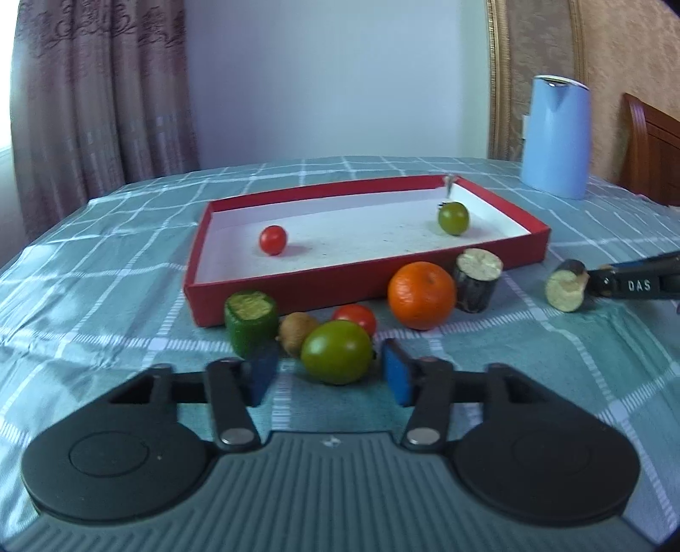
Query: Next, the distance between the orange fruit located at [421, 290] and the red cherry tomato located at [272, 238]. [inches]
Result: 5.8
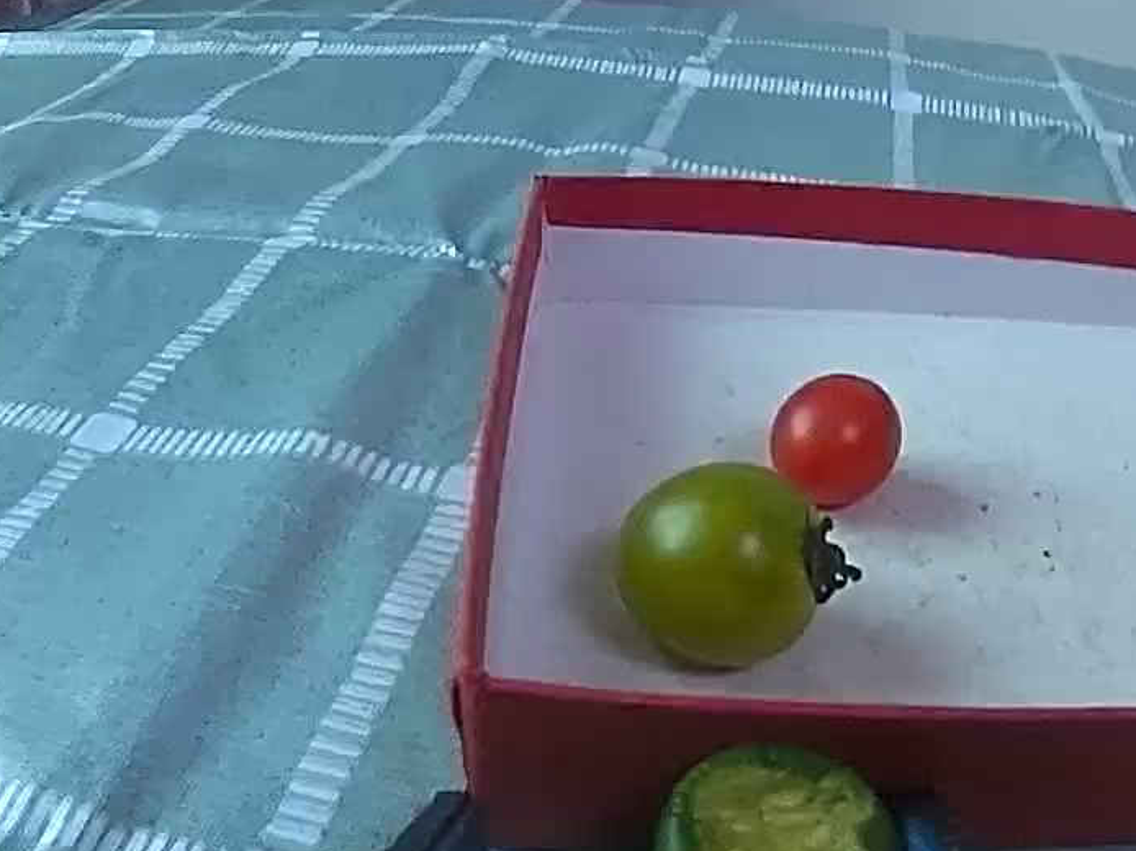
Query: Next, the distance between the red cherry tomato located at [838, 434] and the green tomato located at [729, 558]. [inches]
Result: 2.2
